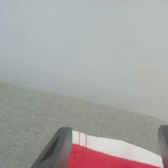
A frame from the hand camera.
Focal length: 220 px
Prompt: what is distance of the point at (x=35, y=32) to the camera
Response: Looks like 383 millimeters.

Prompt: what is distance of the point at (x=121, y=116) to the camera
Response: Looks like 313 millimeters.

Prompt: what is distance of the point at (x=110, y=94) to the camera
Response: Looks like 427 millimeters.

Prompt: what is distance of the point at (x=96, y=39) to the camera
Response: Looks like 378 millimeters.

